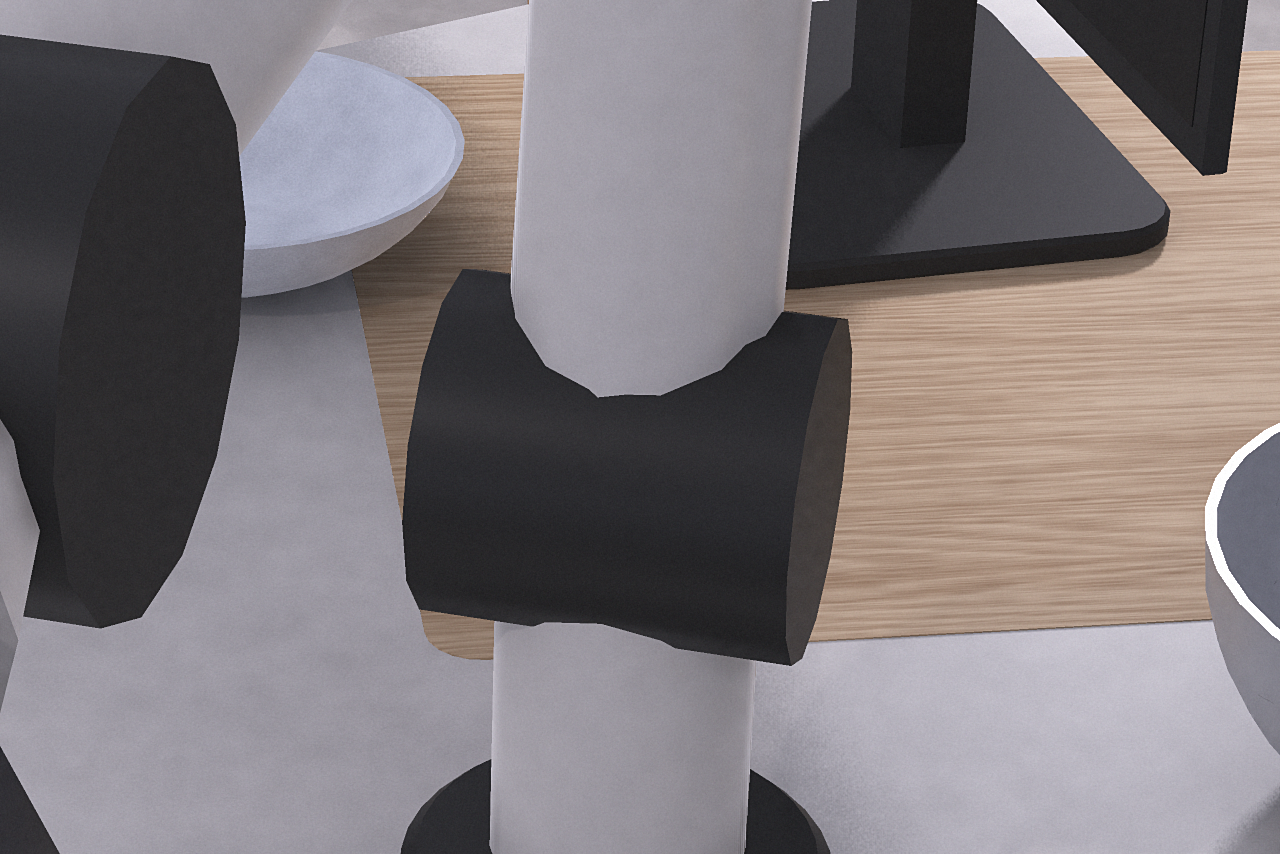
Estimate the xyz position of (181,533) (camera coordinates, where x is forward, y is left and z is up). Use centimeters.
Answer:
(55.9, 6.8, -1.6)

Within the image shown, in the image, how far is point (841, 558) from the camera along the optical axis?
1128mm

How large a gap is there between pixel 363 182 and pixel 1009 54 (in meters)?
0.273

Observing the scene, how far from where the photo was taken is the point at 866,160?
1.350m

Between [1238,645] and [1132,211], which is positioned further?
[1132,211]

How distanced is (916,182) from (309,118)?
0.217 metres

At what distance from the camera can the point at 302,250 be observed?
1212 millimetres

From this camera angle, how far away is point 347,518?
3.735 feet

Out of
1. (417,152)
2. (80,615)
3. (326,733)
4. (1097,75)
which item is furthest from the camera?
(1097,75)

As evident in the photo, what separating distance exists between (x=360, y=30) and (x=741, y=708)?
291.4 cm

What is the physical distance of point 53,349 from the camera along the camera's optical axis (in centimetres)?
49.3

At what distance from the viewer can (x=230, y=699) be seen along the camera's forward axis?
105.0 cm

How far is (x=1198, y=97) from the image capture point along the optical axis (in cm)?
108.0

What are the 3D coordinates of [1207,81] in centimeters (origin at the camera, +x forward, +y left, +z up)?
(107.3, -16.2, 9.8)

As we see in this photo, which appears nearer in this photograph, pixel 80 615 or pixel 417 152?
pixel 80 615

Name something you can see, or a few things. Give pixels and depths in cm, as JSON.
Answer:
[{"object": "monitor", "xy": [993, 135], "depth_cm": 137.2}]

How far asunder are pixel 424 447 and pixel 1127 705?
0.295 m

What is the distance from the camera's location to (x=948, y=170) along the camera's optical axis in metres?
1.345
